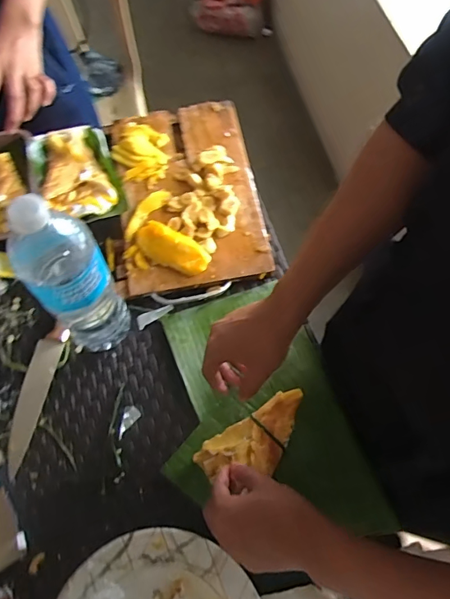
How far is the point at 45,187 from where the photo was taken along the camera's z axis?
0.641 metres

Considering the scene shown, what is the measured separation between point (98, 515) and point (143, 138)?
0.535 m

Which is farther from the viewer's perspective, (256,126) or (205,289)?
(256,126)

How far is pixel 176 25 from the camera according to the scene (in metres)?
1.753

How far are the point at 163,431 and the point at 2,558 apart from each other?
0.687 feet

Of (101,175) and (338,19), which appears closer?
(101,175)

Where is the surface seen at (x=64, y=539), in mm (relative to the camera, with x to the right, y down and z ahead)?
(-175, 263, 494)

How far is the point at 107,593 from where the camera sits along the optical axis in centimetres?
45.8

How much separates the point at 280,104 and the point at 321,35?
33.9 cm

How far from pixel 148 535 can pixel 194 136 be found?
0.565 m

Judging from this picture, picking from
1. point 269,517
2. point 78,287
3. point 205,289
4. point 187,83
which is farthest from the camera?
point 187,83

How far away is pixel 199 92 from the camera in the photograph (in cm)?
181.8

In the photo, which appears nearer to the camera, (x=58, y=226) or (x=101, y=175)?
(x=58, y=226)

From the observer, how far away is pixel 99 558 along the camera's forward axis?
0.468 meters

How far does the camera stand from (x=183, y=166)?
690 mm

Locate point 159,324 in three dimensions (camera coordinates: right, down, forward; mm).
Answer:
(-88, 34, 607)

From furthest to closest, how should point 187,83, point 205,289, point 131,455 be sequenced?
point 187,83
point 205,289
point 131,455

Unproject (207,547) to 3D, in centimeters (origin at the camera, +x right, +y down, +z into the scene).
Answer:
(-1.9, 26.3, 47.7)

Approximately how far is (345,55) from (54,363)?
6.318 feet

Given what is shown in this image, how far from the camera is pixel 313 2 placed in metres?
1.867

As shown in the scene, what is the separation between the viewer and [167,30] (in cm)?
175.9

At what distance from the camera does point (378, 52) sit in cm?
194.9

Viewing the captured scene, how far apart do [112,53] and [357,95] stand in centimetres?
105.8
